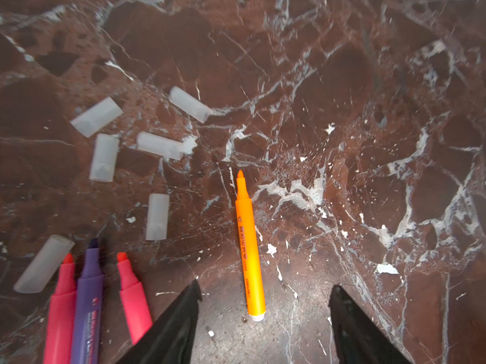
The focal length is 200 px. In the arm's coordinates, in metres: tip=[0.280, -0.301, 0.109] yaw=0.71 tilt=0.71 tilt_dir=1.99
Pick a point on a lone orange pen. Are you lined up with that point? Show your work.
Lone orange pen: at (248, 246)
Spot straight below the gripper: (235, 263)
Gap right in the picture ≈ 0.009 m
Gap up in the picture ≈ 0.016 m
Picture right, in the arm's axes = (cos(yaw), sin(yaw)) = (cos(0.71), sin(0.71)) = (0.758, 0.652)
Picture up, in the arm's axes = (-sin(yaw), cos(yaw)) = (-0.652, 0.758)
Move = gap right × picture right + gap up × picture up = 0.009 × (0.758, 0.652) + 0.016 × (-0.652, 0.758) = (-0.004, 0.018) m
Goal = tip + move = (0.280, -0.301) + (-0.004, 0.018) = (0.276, -0.283) m
Length of the move = √((-0.004)² + 0.018²) = 0.018 m
Lined up (within 0.02 m)? 0.018 < 0.02, so yes
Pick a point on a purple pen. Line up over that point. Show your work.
Purple pen: at (87, 299)
Spot straight below the gripper: (235, 263)
Gap right in the picture ≈ -0.109 m
Gap up in the picture ≈ -0.017 m
Picture right, in the arm's axes = (cos(yaw), sin(yaw)) = (cos(0.71), sin(0.71)) = (0.758, 0.652)
Picture up, in the arm's axes = (-sin(yaw), cos(yaw)) = (-0.652, 0.758)
Move = gap right × picture right + gap up × picture up = -0.109 × (0.758, 0.652) + (-0.017) × (-0.652, 0.758) = (-0.072, -0.084) m
Goal = tip + move = (0.280, -0.301) + (-0.072, -0.084) = (0.208, -0.385) m
Length of the move = √((-0.072)² + (-0.084)²) = 0.111 m
Lined up before the move (within 0.02 m)? 0.111 ≥ 0.02, so no
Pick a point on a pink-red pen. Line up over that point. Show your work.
Pink-red pen: at (63, 302)
Spot straight below the gripper: (235, 263)
Gap right in the picture ≈ -0.125 m
Gap up in the picture ≈ -0.018 m
Picture right, in the arm's axes = (cos(yaw), sin(yaw)) = (cos(0.71), sin(0.71)) = (0.758, 0.652)
Picture up, in the arm's axes = (-sin(yaw), cos(yaw)) = (-0.652, 0.758)
Move = gap right × picture right + gap up × picture up = -0.125 × (0.758, 0.652) + (-0.018) × (-0.652, 0.758) = (-0.083, -0.095) m
Goal = tip + move = (0.280, -0.301) + (-0.083, -0.095) = (0.197, -0.396) m
Length of the move = √((-0.083)² + (-0.095)²) = 0.126 m
Lined up before the move (within 0.02 m)? 0.126 ≥ 0.02, so no
